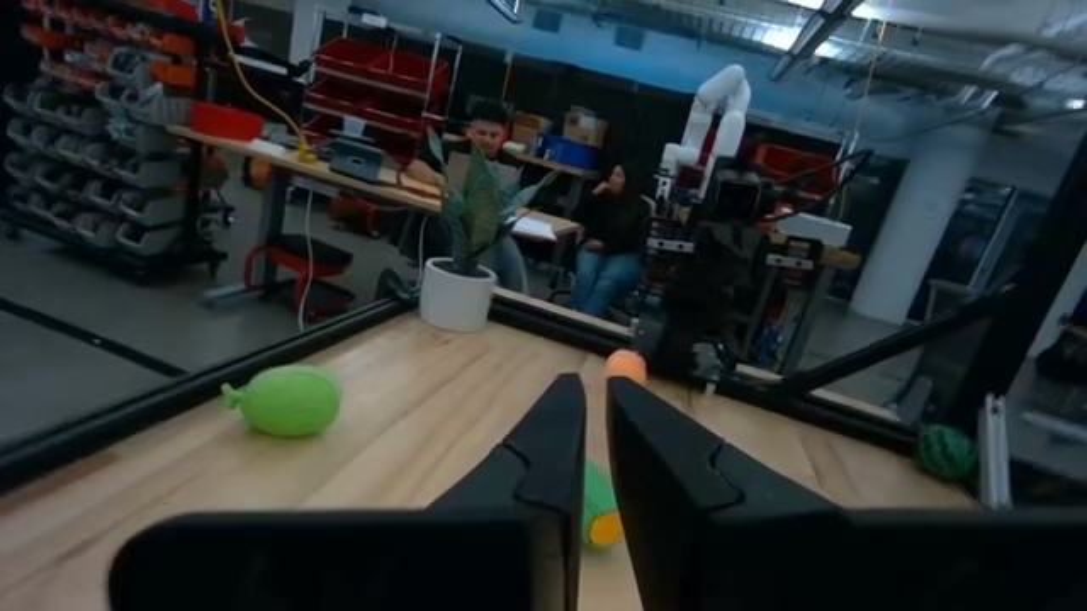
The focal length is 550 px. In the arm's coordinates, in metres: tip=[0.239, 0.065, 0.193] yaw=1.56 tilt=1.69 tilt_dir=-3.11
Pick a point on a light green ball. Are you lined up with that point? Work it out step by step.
Light green ball: at (289, 399)
Where the gripper would land if lowered straight down: below the image
Offset right in the image ~ -0.165 m
Offset up in the image ~ 0.280 m
Image right, in the arm's axes = (cos(yaw), sin(yaw)) = (cos(1.56), sin(1.56)) = (0.011, 1.000)
Image up, in the arm's axes = (-sin(yaw), cos(yaw)) = (-1.000, 0.011)
Move = offset right * image right + offset up * image up = -0.165 * (0.011, 1.000) + 0.280 * (-1.000, 0.011) = (-0.282, -0.162) m
New position = tip + move = (0.239, 0.065) + (-0.282, -0.162) = (-0.043, -0.097) m
Distance to move = sqrt((-0.282)**2 + (-0.162)**2) = 0.325 m
Lined up (within 0.02 m)? 0.325 >= 0.02, so no
